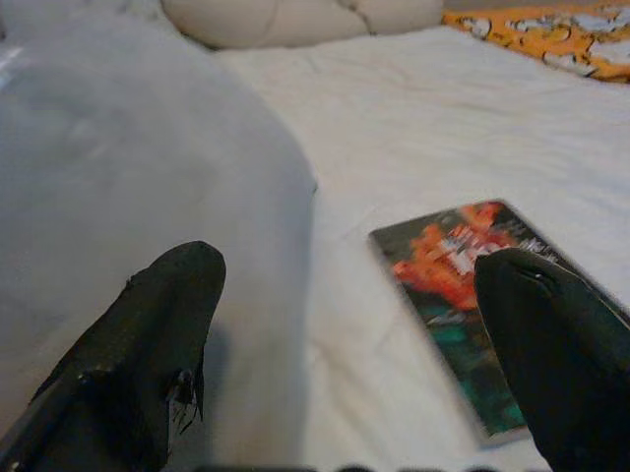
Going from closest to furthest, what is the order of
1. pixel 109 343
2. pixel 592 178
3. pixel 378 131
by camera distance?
pixel 109 343 < pixel 592 178 < pixel 378 131

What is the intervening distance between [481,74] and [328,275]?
65.1 cm

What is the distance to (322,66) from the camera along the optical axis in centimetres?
86.7

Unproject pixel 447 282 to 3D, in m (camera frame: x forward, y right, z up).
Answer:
(0.332, 0.106, -0.037)

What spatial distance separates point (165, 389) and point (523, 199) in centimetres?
46.7

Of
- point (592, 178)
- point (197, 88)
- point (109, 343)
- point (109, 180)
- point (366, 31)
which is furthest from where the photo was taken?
point (366, 31)

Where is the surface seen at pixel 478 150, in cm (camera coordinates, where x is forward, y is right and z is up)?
(54.8, 21.8, 11.9)

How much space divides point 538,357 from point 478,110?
66.6 cm

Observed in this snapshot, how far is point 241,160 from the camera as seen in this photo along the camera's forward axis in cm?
24.9

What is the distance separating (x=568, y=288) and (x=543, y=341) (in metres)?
0.01

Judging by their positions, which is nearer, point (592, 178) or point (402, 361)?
point (402, 361)

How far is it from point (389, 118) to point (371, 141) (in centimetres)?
9.0

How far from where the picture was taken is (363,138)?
0.59 meters

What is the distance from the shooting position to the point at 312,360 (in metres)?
0.30

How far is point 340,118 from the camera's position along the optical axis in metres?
0.65

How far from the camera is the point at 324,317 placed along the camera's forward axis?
1.073 ft

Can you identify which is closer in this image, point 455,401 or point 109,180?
point 109,180

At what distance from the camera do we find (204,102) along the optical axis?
25.9cm

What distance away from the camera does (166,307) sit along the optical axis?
71 mm

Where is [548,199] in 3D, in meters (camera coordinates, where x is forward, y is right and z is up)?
(0.453, 0.259, 0.044)

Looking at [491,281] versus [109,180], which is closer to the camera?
[491,281]

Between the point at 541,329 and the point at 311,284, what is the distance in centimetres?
28.7

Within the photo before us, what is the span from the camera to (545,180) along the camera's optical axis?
1.585 feet
